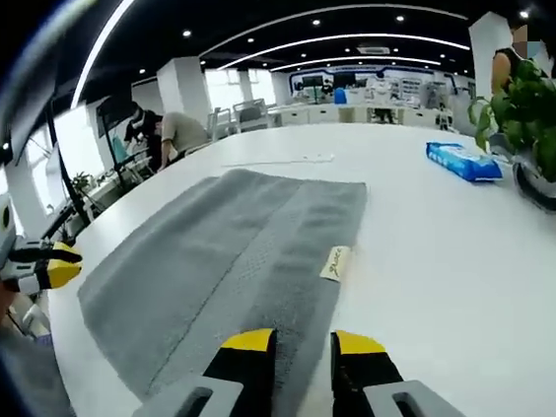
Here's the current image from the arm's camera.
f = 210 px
The distance between the lens and point (142, 173) is 177 cm.
In camera coordinates, point (450, 320) has a depth of 9 cm.
The segment joining point (308, 370) and point (450, 320) has a length of 11 cm.
The camera is separated from point (375, 146) by 49 cm.
The image puts point (313, 113) at a depth of 225 cm.
The distance between the lens and point (345, 166) is 38 cm.
Of point (308, 370) and point (335, 348), the one sitting further away is point (308, 370).
